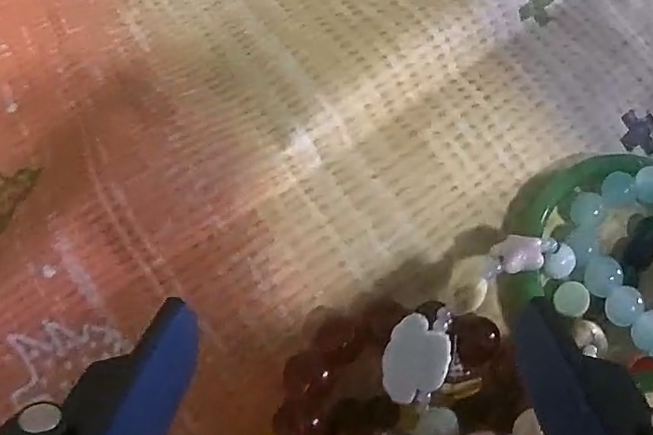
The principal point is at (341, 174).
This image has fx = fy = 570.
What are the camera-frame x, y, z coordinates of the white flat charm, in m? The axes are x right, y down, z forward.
(0.016, 0.049, 0.137)
